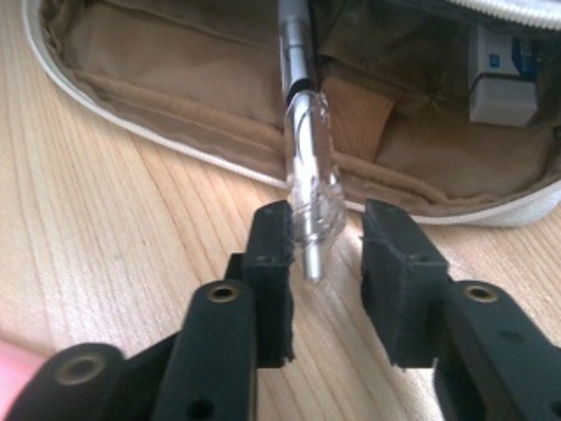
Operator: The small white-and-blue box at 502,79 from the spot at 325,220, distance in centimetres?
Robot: 7.9
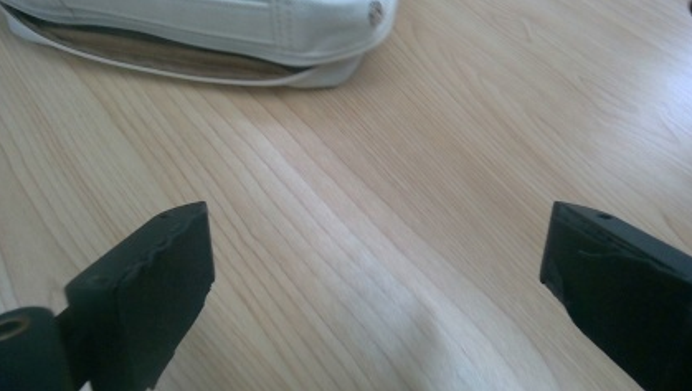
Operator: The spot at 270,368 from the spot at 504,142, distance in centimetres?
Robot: 15.6
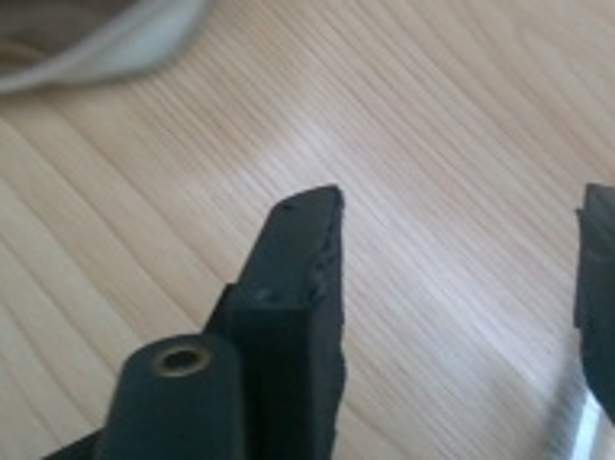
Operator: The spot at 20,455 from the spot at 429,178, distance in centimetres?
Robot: 10.6
